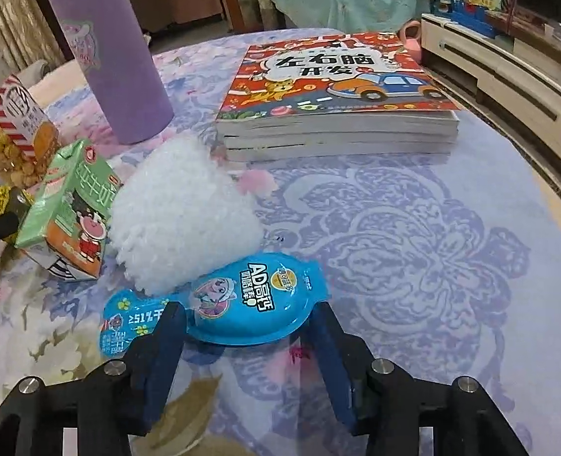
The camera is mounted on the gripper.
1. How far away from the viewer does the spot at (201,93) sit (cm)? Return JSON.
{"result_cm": 28.9}
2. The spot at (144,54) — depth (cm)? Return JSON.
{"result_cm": 20.7}
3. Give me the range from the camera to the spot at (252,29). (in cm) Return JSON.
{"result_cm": 210.0}
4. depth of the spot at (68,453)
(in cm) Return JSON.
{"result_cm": 8.2}
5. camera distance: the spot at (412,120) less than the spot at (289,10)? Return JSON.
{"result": true}
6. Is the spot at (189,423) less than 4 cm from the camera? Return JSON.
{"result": false}
